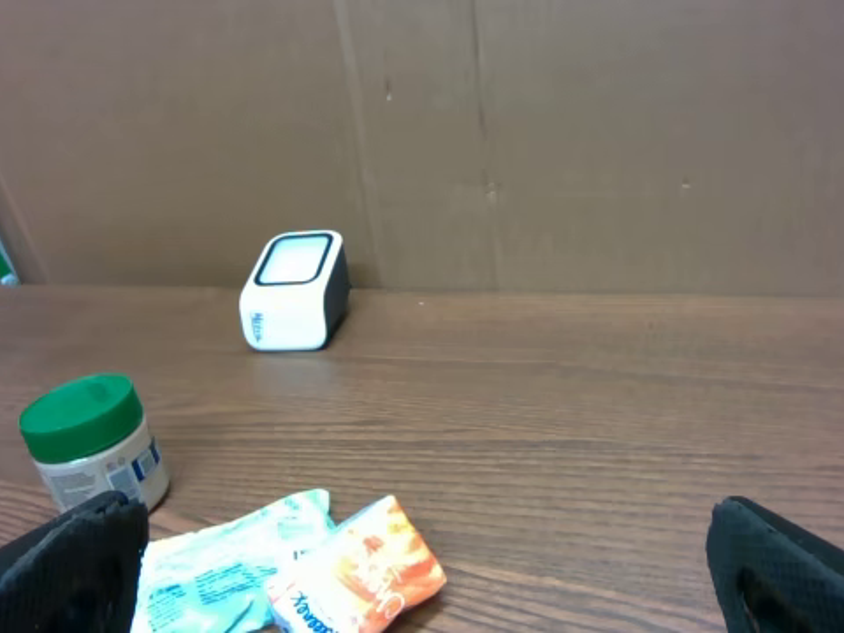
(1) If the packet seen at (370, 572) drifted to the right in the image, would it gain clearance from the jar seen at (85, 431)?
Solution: yes
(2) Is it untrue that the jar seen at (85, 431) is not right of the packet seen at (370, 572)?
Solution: no
